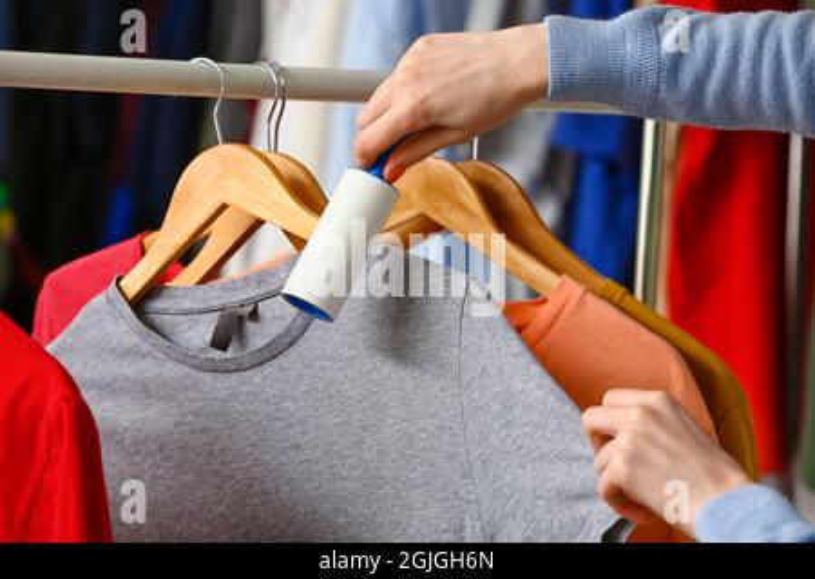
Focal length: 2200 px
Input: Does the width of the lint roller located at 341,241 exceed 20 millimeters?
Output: yes
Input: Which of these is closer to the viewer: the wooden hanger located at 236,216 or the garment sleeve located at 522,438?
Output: The garment sleeve is in front.
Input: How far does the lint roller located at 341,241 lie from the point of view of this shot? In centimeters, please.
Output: The camera is 163.4 centimeters from the lint roller located at 341,241.
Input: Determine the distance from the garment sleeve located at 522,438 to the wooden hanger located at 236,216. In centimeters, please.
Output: Best guess: 40.7 centimeters.
